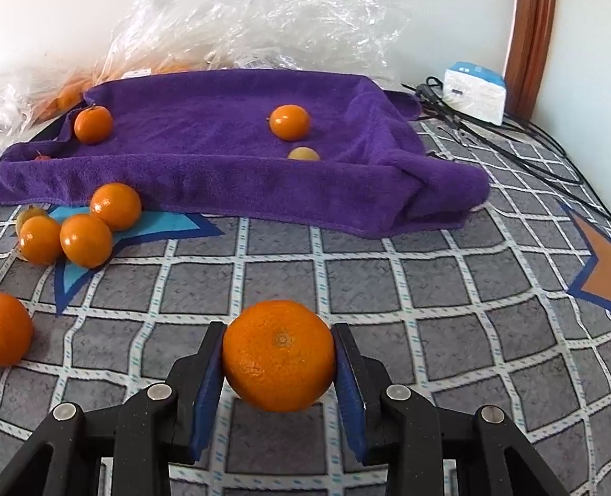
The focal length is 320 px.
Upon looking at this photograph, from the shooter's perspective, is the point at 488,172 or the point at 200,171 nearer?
the point at 200,171

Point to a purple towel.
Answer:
(221, 155)

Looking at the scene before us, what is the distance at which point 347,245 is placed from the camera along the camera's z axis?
185mm

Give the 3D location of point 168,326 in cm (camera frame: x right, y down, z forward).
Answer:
(-6.4, 3.7, 14.0)

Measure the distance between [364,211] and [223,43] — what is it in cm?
36.5

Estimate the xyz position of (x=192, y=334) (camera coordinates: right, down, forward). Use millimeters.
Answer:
(-52, 40, 138)

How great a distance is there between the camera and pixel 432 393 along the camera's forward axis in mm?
122

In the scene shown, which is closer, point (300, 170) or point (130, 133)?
point (300, 170)

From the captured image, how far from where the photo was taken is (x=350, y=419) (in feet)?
0.25

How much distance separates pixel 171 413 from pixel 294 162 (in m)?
0.15

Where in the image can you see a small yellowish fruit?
(304, 153)

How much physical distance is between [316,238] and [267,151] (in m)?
0.10

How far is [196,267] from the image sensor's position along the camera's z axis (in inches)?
6.62

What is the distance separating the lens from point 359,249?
18.2 centimetres

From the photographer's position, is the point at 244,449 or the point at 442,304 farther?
the point at 442,304

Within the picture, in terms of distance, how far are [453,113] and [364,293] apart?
1.080 ft

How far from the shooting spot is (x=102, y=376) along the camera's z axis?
11.5 centimetres

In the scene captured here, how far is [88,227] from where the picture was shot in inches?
5.98

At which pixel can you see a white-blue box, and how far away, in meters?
(474,90), 0.345 meters

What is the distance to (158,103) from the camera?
325 mm
